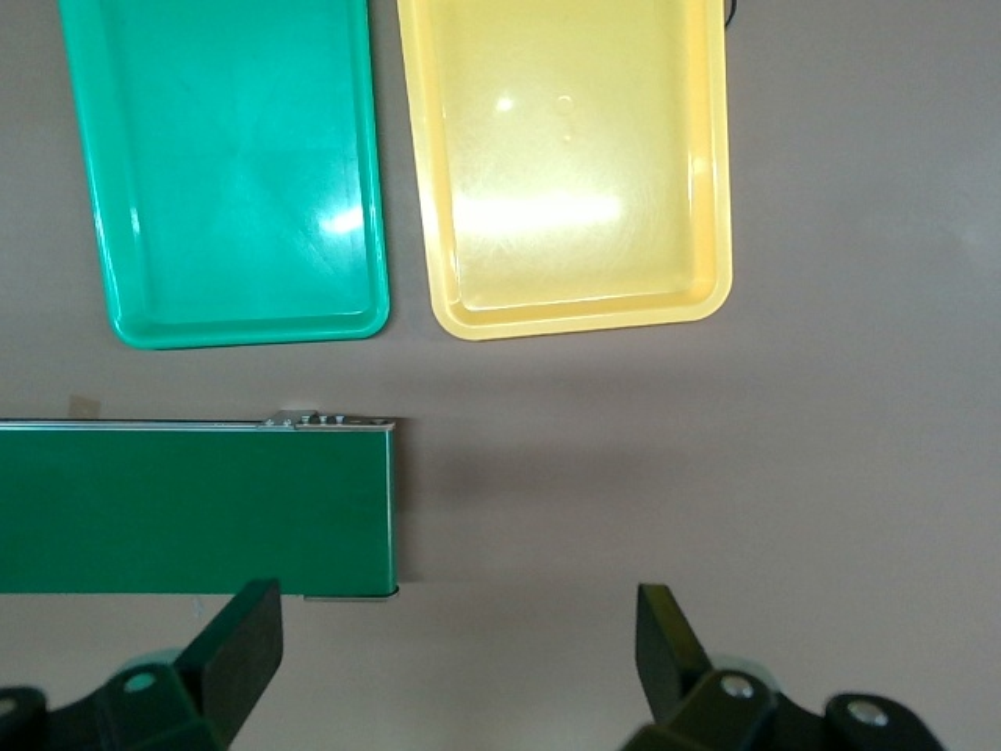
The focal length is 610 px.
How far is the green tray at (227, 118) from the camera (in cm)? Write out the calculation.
Real size: about 25.0 cm
Edges: (90, 178), (375, 156)
Size in the image = sqrt((375 - 90)^2 + (178 - 156)^2) = 286 px
Distance from the camera = focal length * real size / size in the image = 610 * 25.0 / 286 = 53.3 cm
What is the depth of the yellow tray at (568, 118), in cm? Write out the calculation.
Real size: about 26.4 cm
Edges: (418, 170), (726, 161)
Size in the image = sqrt((726 - 418)^2 + (170 - 161)^2) = 308 px
Distance from the camera = focal length * real size / size in the image = 610 * 26.4 / 308 = 52.3 cm
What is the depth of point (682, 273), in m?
0.553
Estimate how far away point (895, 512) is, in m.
0.588
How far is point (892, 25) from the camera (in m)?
0.518
